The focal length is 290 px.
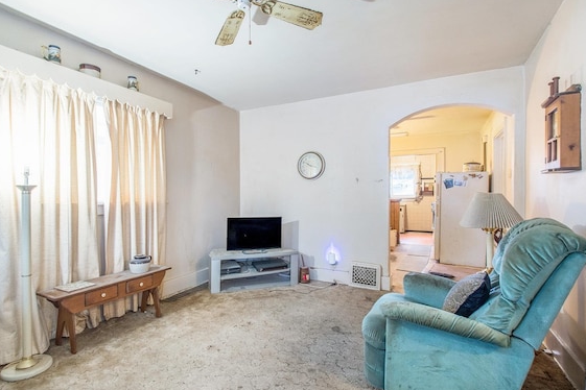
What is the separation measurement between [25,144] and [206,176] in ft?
6.53

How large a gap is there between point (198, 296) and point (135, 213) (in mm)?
1209

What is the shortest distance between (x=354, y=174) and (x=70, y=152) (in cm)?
303

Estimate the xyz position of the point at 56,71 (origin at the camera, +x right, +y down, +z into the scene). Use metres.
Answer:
(-1.81, -0.95, 2.11)

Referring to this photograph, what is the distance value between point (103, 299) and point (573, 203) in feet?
11.1

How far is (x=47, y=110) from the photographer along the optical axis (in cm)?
212

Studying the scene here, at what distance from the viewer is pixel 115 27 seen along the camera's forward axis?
2.10 metres

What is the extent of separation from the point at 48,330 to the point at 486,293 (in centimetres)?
306

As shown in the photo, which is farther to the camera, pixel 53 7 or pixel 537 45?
pixel 537 45

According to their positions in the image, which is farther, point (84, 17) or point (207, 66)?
point (207, 66)

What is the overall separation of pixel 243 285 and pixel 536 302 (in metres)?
2.90

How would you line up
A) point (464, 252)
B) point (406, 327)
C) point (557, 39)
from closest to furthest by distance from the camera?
point (406, 327) → point (557, 39) → point (464, 252)

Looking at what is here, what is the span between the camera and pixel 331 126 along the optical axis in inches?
155

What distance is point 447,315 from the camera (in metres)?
1.59

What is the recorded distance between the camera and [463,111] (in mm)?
4875

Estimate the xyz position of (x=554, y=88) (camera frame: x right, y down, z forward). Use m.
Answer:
(1.83, -0.76, 2.15)

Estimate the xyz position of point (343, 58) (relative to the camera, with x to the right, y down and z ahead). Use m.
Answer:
(0.47, -1.29, 2.76)

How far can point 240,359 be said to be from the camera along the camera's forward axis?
6.99ft

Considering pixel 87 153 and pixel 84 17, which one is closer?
pixel 84 17

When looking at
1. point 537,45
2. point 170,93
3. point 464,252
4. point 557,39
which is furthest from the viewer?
point 464,252

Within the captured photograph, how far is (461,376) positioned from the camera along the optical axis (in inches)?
62.3

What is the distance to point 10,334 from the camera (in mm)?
1962

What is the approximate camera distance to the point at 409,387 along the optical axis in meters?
1.69
